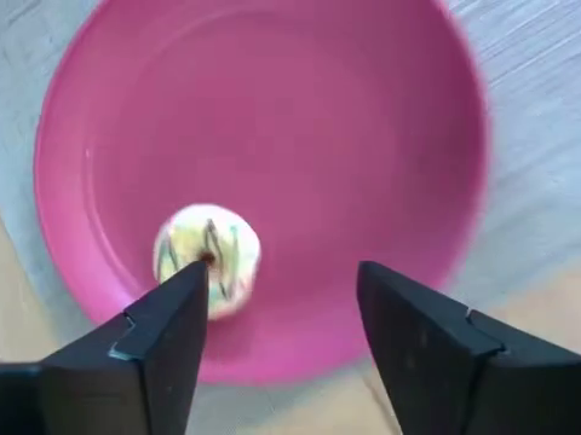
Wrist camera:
Question: Check whether the distance from the camera to the point at (51, 183) is below 26 cm. Yes or no?
Answer: Yes.

Question: Check whether the distance from the camera to the point at (237, 32) is below 24 cm. Yes or no?
Answer: Yes.

Question: Check whether the distance from the camera to the point at (381, 331) is below 6.6 cm. Yes or no?
Answer: No.

Question: Check whether the distance from the camera to the point at (421, 297) is below 6 cm. Yes or no?
Answer: No.

Question: Check whether the distance from the camera to the point at (23, 34) is below 40 cm. Yes or no?
Answer: Yes.

Question: Check whether the distance from the camera to the point at (369, 195) is below 8.7 cm. Yes or no?
Answer: No.

Question: The point at (381, 331) to the point at (421, 297), how far? Tell me briefly.
Answer: approx 1.5 cm

Question: Check: the point at (344, 337) nearer than 6.6 cm to camera? Yes or no?
Answer: No.

